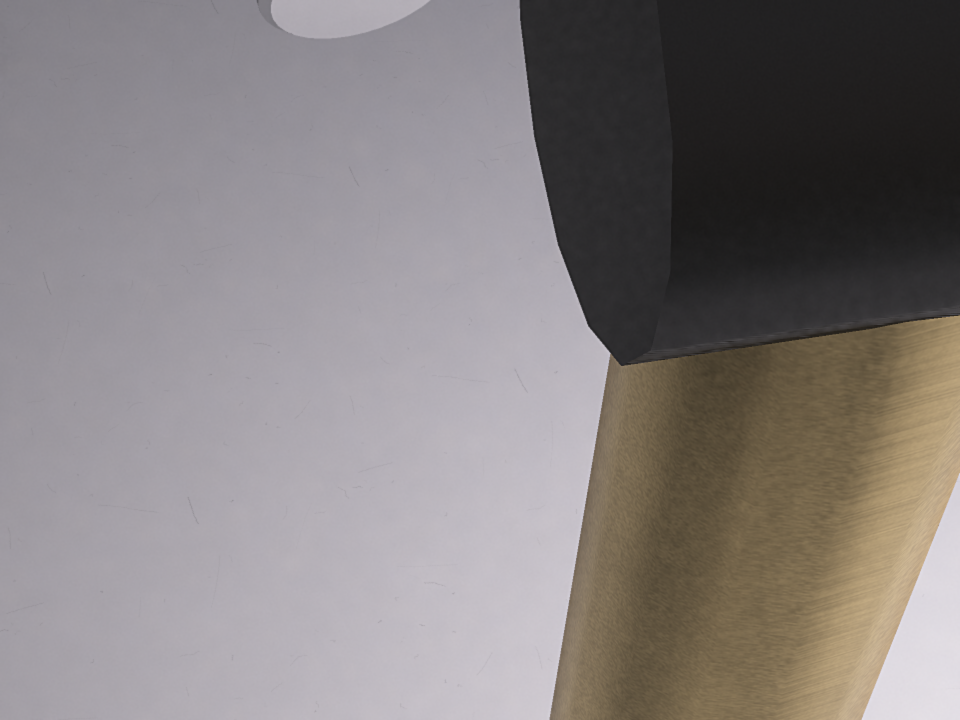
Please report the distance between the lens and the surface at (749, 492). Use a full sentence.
Along the camera's viewing axis, the surface at (749, 492) is 40.8 cm out.
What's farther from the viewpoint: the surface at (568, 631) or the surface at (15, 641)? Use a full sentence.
Between the surface at (568, 631) and the surface at (15, 641), the more distant from the lens is the surface at (15, 641).
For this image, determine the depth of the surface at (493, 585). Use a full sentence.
The surface at (493, 585) appears at a camera distance of 100.8 cm.
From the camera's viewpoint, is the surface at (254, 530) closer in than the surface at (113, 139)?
Yep.
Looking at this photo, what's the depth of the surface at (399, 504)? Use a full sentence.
The camera is separated from the surface at (399, 504) by 104.1 cm.
